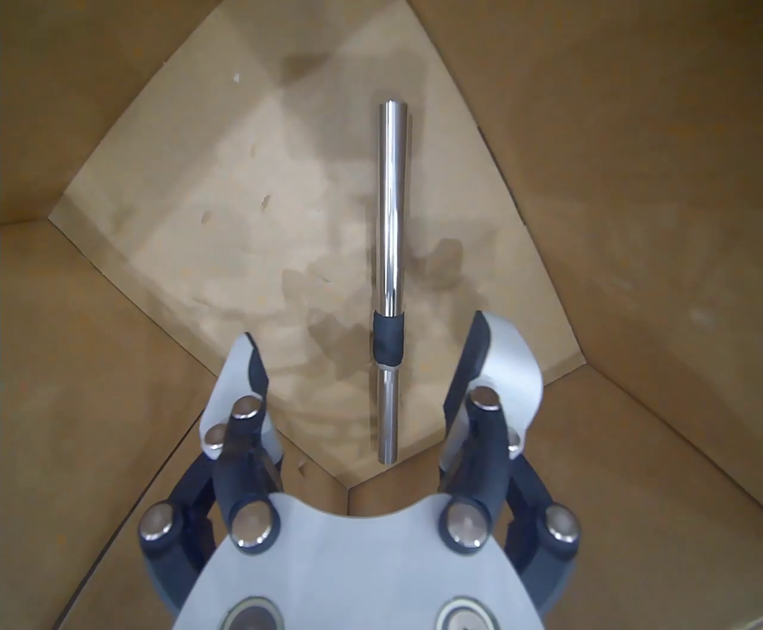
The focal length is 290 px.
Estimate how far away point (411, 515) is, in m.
0.060
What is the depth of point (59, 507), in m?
0.098
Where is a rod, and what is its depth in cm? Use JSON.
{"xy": [393, 112], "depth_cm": 12.6}
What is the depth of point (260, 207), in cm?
15.5
